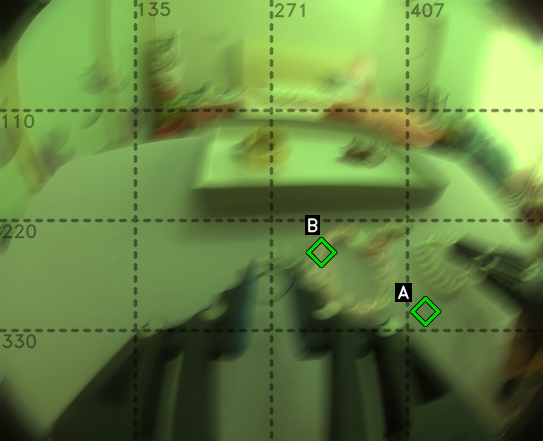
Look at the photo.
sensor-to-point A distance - 13 centimetres
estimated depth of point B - 17 centimetres
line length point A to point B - 11 centimetres
